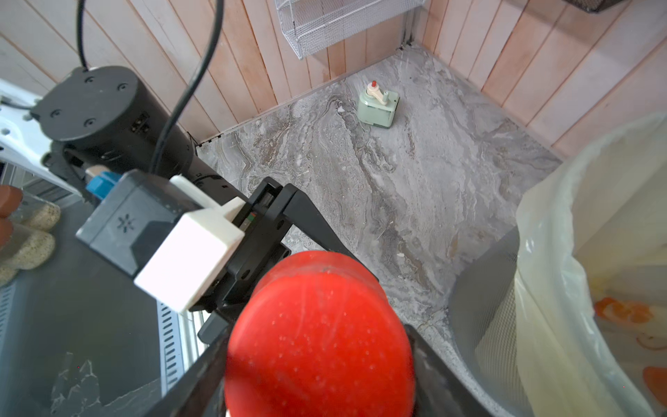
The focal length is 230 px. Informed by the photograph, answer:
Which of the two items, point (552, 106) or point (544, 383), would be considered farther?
point (552, 106)

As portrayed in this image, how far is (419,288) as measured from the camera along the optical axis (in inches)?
15.89

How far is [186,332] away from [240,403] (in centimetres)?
45.6

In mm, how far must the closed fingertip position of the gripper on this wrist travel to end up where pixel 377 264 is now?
356

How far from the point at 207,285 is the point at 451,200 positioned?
483mm

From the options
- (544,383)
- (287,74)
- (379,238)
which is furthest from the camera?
(287,74)

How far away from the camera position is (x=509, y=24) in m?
0.48

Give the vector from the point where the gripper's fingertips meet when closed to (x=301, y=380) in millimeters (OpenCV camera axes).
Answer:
(-7, 1, -22)

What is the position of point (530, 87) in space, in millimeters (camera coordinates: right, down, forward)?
(448, -235, 495)

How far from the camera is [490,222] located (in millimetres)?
433

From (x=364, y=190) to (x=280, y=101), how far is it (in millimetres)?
422

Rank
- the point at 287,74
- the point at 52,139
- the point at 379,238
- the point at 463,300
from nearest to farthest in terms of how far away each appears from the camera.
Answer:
the point at 52,139 → the point at 463,300 → the point at 379,238 → the point at 287,74

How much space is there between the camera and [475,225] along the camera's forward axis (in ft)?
1.43

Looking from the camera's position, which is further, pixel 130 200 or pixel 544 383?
pixel 544 383

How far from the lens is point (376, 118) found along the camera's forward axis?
0.55 meters

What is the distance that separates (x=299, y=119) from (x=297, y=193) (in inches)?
20.64

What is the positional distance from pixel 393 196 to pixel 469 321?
0.781ft

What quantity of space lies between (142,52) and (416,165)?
647 millimetres

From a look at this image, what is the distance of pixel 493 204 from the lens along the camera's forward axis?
44.7 cm

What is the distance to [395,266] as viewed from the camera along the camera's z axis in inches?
16.75

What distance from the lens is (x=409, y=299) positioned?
15.69 inches

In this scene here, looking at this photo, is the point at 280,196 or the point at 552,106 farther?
the point at 552,106

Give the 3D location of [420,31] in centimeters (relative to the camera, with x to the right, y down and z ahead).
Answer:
(29.3, -47.4, 68.0)

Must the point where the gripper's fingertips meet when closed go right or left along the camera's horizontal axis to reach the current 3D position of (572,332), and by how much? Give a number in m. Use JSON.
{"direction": "right", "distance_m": 0.139}

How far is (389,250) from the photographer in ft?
1.44

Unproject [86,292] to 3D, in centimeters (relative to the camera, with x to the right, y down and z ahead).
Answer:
(-50.6, 17.6, 50.5)

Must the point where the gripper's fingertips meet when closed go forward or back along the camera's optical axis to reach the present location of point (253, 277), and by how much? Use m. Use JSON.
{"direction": "forward", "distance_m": 0.063}
